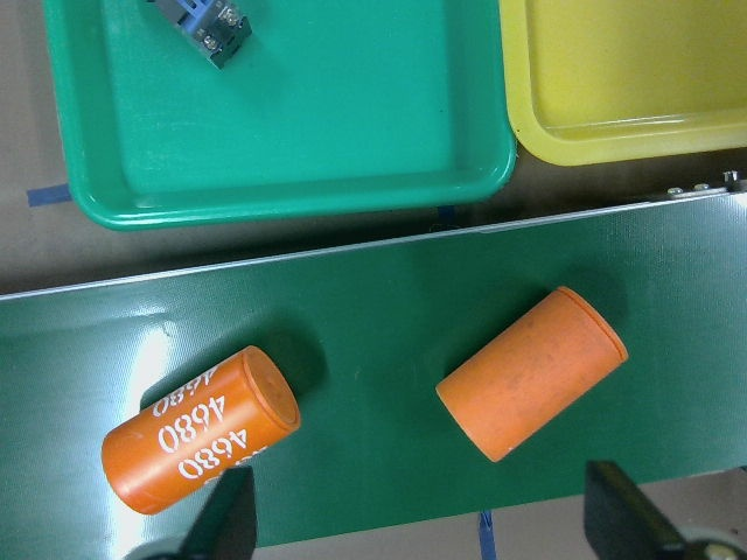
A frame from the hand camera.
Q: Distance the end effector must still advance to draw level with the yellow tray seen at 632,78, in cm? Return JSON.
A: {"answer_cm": 19.3}
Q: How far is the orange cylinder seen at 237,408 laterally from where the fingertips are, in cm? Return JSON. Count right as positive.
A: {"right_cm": -7.4}
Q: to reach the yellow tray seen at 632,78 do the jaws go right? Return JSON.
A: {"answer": true}
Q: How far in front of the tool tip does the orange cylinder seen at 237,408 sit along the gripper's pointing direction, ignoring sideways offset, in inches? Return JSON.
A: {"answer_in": 3.2}
